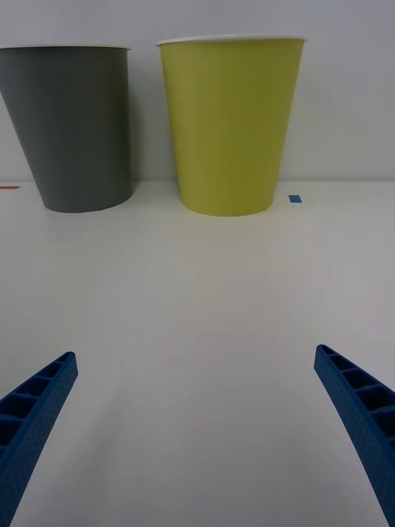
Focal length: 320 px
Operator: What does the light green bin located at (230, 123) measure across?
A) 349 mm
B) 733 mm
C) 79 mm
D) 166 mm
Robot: D)
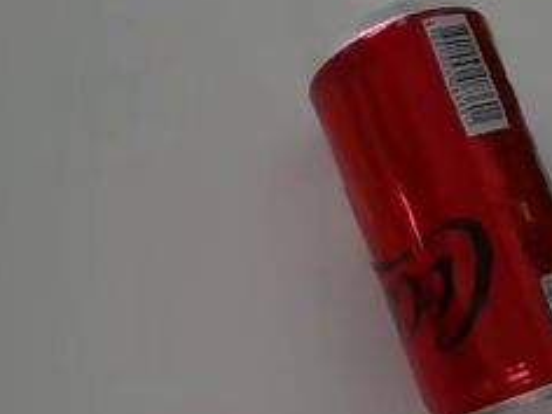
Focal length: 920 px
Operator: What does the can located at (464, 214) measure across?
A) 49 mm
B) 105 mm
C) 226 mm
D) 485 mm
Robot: A)
